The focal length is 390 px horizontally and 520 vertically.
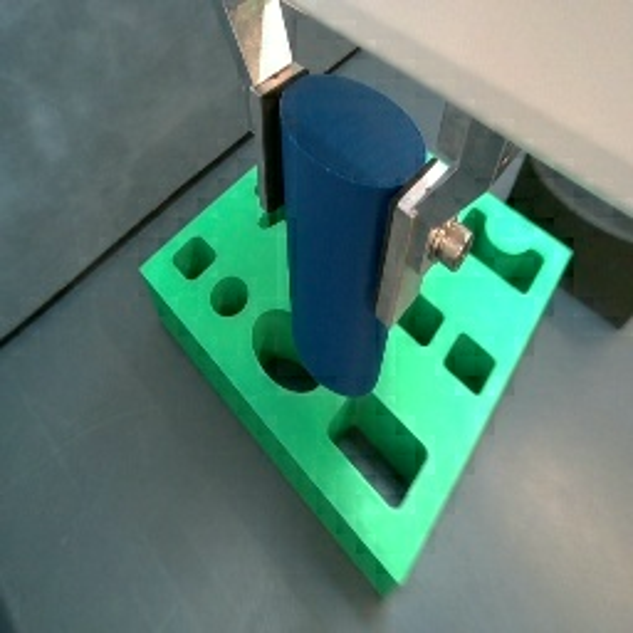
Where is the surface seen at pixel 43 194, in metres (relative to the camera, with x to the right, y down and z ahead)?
(-0.219, -0.077, 0.316)

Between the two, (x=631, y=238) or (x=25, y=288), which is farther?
(x=25, y=288)

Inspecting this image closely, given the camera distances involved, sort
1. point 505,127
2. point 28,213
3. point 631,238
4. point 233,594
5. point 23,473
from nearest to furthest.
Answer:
point 505,127 < point 233,594 < point 23,473 < point 631,238 < point 28,213

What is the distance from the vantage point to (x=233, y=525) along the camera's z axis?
0.832 feet

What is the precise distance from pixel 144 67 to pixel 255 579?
0.340 meters

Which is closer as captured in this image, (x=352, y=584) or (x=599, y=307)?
(x=352, y=584)

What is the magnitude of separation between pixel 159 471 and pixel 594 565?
0.291 meters

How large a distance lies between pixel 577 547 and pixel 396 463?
12.2 centimetres

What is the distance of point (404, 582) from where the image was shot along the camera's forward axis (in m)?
0.240

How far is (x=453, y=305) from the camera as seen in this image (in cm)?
27.1

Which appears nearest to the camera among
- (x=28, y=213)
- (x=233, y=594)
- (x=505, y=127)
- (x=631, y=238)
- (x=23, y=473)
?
(x=505, y=127)

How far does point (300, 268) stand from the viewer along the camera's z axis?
15.5 cm

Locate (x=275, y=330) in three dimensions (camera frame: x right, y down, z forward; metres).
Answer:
(-0.024, 0.006, 0.282)

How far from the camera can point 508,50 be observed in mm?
61

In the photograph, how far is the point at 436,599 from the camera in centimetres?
23.6

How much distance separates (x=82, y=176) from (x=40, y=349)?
115 millimetres

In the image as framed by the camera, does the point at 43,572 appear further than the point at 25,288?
No

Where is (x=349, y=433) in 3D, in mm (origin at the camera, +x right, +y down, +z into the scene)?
(30, 62, 281)

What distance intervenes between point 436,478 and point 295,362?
126 mm

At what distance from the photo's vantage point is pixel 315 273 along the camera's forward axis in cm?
14.8

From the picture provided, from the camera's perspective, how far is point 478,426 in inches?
9.14

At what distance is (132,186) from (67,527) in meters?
0.223

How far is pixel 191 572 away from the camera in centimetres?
24.1
